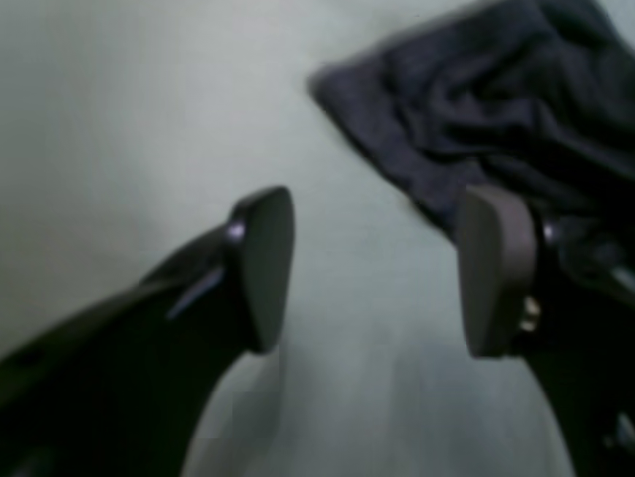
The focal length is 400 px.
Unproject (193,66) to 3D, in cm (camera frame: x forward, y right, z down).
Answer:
(19.2, -5.5, -7.8)

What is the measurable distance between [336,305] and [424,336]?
4.3cm

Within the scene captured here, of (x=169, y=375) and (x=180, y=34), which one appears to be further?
(x=180, y=34)

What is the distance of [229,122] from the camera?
18.7cm

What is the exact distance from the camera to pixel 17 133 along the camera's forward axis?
6.95 inches

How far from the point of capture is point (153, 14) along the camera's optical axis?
19.8cm

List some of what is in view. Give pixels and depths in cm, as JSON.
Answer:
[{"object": "t-shirt", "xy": [599, 131], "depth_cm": 17.7}, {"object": "table", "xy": [52, 80], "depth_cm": 18.4}]

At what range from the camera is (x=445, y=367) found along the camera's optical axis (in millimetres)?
174

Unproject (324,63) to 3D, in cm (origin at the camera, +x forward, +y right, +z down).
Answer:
(20.0, 0.4, -8.7)

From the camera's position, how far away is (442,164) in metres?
0.194

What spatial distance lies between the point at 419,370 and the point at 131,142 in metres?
0.157

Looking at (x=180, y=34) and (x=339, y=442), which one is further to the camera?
(x=180, y=34)

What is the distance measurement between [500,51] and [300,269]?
15.6cm

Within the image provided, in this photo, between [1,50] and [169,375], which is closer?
[169,375]

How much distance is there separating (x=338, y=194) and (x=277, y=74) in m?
0.066

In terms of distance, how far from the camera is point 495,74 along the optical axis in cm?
20.1

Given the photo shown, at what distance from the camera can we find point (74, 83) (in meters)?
0.185

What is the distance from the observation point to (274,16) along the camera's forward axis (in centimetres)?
20.4
